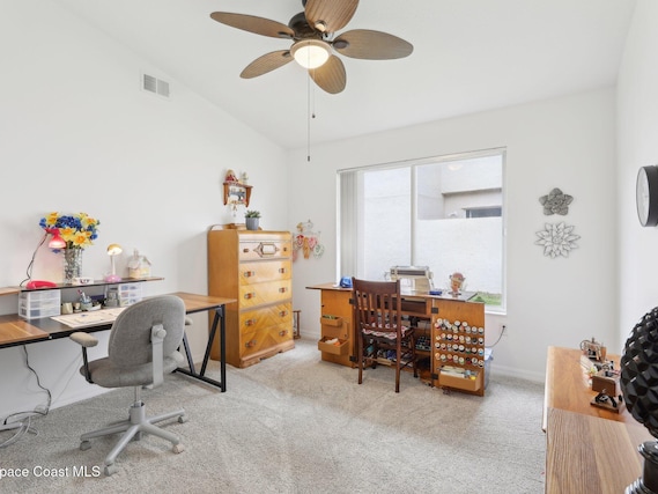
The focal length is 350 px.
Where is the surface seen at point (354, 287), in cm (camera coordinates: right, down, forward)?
(22, 36, 317)

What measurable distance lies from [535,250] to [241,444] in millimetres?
2985

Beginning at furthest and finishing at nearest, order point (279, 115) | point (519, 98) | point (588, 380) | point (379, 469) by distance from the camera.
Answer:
1. point (279, 115)
2. point (519, 98)
3. point (379, 469)
4. point (588, 380)

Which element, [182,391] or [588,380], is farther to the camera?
[182,391]

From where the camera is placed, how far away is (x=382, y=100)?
3518 mm

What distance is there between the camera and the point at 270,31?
2.09 metres

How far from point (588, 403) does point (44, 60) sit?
399cm

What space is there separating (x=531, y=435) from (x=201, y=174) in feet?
12.2

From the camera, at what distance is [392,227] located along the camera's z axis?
4298mm

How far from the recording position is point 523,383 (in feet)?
10.8

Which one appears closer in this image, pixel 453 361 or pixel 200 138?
pixel 453 361

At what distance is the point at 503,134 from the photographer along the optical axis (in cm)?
349

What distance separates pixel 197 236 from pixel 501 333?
3.28 m

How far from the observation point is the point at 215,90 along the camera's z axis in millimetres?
3667

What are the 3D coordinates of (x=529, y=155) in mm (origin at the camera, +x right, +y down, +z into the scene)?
(1858, -853, 3371)

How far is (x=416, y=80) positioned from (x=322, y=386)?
2846mm

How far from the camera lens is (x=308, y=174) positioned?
4788 mm

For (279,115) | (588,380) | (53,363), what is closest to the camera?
(588,380)

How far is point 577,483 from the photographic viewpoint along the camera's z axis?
0.78m

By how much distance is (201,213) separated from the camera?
3819mm

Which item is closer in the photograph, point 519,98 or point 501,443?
point 501,443

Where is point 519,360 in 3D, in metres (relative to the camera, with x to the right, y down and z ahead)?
(1.81, 1.08, 3.44)

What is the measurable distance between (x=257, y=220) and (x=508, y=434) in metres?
3.00
